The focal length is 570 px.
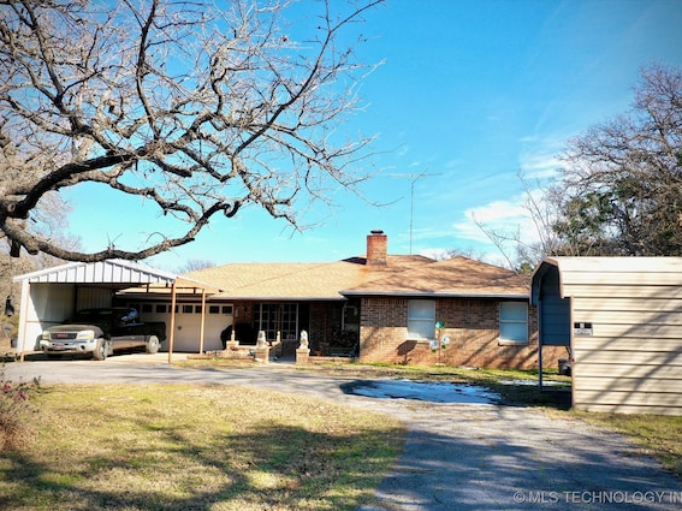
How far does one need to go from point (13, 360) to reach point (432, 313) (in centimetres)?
1442

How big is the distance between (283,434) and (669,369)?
275 inches

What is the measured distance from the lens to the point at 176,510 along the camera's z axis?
468 centimetres

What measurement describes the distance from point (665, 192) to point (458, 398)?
10.7 m

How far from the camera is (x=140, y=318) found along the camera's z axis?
83.5 feet

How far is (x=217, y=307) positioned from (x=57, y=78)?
717 inches

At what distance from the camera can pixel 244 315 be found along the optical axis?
24028mm

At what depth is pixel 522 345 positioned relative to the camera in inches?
790

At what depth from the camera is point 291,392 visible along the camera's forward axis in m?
12.0

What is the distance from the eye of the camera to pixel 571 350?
1034cm

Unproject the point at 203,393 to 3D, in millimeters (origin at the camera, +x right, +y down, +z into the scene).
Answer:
(-2677, 2705, 11085)

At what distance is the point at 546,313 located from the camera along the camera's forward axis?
44.2 ft

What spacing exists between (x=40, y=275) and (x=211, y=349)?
7.68m

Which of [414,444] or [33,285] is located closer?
[414,444]

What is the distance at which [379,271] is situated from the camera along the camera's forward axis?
83.7 ft

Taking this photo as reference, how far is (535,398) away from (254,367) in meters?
9.26

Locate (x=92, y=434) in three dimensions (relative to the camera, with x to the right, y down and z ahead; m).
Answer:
(-3.13, 2.25, 7.15)

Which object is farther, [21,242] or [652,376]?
[652,376]

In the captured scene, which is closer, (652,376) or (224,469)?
(224,469)

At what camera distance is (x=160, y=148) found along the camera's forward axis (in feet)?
24.5

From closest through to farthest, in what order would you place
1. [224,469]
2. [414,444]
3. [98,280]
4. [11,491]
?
[11,491] → [224,469] → [414,444] → [98,280]

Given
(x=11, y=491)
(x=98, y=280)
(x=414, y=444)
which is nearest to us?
(x=11, y=491)

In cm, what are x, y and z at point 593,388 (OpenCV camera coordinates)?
(459, 242, 1019)
